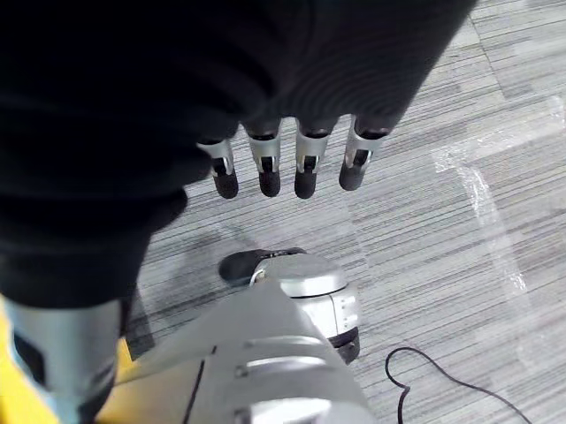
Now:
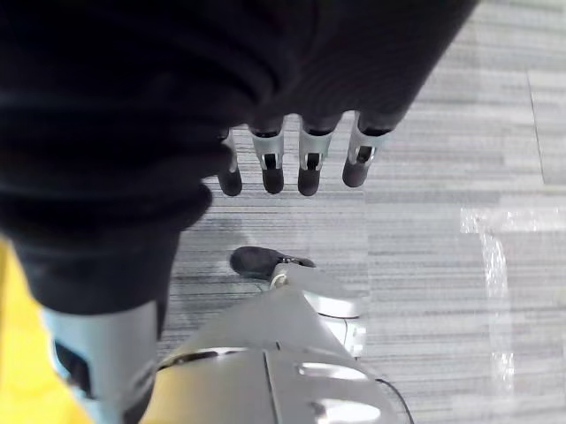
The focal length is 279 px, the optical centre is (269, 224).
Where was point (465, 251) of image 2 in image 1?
[446, 189]
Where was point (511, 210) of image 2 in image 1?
[480, 135]
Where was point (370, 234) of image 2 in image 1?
[349, 203]
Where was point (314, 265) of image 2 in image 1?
[303, 251]
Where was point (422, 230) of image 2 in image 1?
[399, 182]
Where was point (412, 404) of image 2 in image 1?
[438, 350]
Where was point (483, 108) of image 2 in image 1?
hidden
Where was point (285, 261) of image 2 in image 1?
[272, 256]
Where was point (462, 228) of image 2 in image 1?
[437, 168]
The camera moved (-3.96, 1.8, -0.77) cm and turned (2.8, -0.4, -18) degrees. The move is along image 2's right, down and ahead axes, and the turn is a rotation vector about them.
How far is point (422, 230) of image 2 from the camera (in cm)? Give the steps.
Match in image 1: (399, 182)
Lens distortion: small
Corrected for the turn = (399, 182) rotated by (-2.8, 0.4, 18) degrees = (406, 238)
Parallax in x = 406 - 422 = -16 px
Pixels from centre = 406 - 269 = 137 px
Depth = (focal length * move right - pixels from centre * move ahead) / parallax = (279 * (-3.96) - 137 * (-0.77)) / (-16) = (-1104.84 - (-105.49)) / (-16) = -999.35 / (-16) = 62.5 cm
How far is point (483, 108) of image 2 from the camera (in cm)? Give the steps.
Match in image 1: hidden, so can't triangulate
Estimated depth ≈ 66.5 cm
